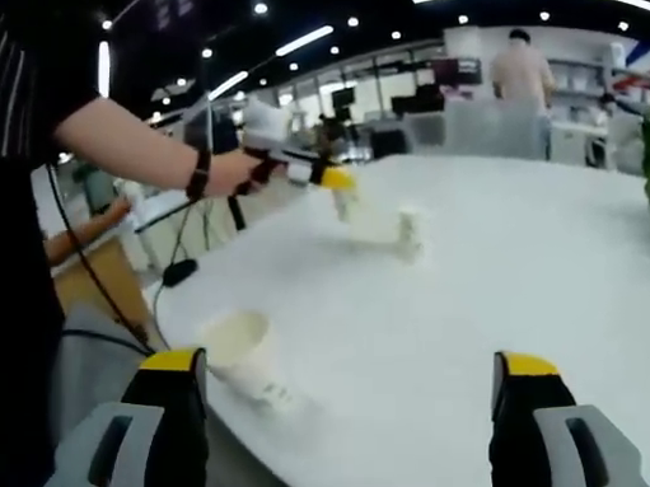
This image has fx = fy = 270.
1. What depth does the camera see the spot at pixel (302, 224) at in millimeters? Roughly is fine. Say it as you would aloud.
Six hundred eighty-one millimetres.
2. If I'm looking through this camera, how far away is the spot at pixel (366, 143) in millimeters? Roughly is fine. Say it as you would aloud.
Four thousand nine hundred twenty-four millimetres.
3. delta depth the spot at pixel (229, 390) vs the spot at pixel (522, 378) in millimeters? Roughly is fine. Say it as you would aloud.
Two hundred three millimetres.
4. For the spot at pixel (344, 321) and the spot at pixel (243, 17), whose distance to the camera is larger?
The spot at pixel (243, 17).
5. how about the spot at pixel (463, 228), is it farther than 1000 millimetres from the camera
Nope.
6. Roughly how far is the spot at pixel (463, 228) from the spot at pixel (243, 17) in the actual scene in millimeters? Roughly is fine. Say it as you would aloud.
Four thousand two hundred eighty-two millimetres.
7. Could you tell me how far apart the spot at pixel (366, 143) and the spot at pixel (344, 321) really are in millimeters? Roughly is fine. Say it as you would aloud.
Five thousand seventy-six millimetres.
